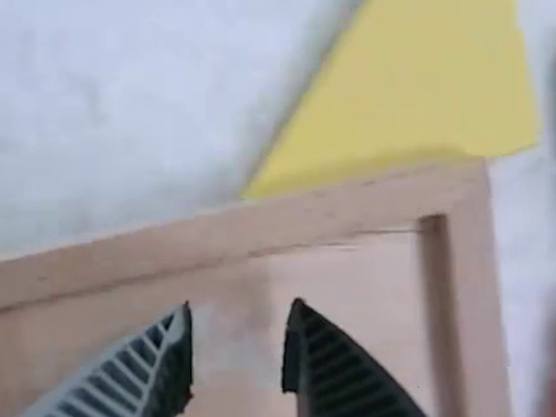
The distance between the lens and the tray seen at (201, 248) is 12.5 centimetres.
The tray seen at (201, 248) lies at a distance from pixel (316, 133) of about 3.4 centimetres.
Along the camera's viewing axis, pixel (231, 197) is 13.2 centimetres out.
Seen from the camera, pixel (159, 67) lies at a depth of 12.7 centimetres.
